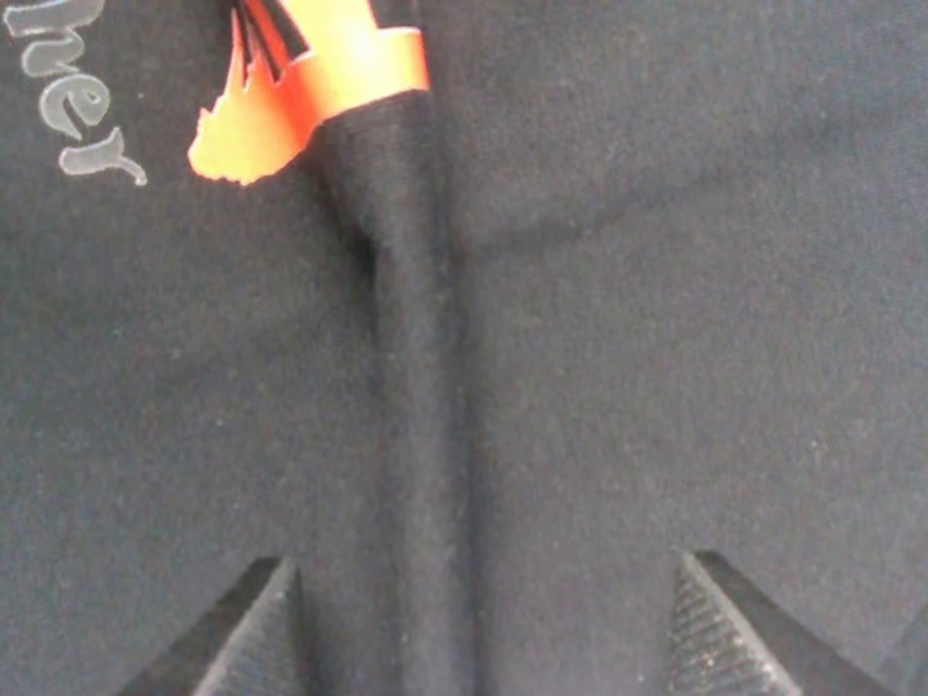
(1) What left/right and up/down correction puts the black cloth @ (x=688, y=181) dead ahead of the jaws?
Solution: 3.0 cm right, 4.7 cm up.
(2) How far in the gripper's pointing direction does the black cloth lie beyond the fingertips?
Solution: Approx. 3.5 cm.
